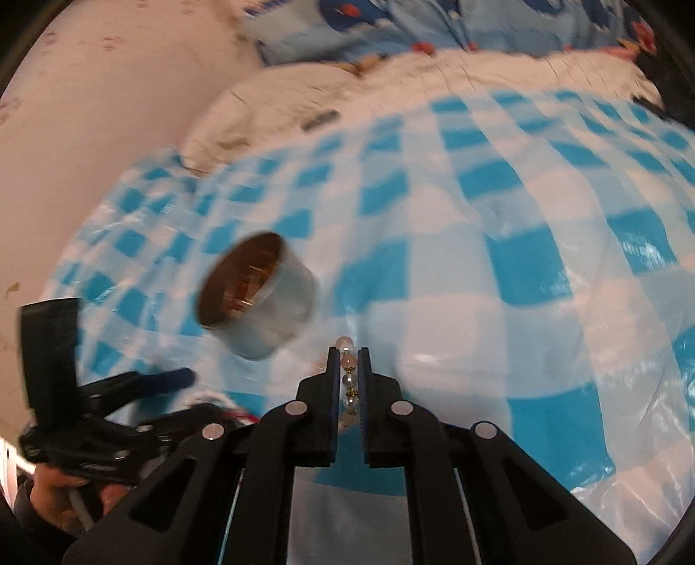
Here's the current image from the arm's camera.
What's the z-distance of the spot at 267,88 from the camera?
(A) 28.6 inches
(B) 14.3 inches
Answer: A
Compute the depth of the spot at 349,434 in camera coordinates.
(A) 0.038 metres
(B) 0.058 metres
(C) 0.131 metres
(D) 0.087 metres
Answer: C
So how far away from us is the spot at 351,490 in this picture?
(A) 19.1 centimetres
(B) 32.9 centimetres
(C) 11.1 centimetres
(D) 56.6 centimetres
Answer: C
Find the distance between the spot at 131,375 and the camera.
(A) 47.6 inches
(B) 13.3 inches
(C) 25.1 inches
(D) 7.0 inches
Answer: D
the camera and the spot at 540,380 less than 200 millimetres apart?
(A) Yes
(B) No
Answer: A
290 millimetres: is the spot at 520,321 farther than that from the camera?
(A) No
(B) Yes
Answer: A
